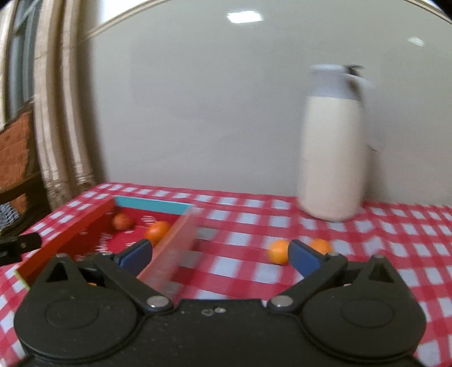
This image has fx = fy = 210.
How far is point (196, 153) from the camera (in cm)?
52.8
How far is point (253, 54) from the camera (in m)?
0.387
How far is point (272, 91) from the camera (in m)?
0.409
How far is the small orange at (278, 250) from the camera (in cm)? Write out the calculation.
True size ≈ 3.1 cm
Endpoints: (277, 264), (279, 239)
Apparent size = √((279 - 277)² + (264 - 239)²) = 25 px
Depth = focal length × true size / apparent size = 210 × 3.1 / 25 = 26.0 cm
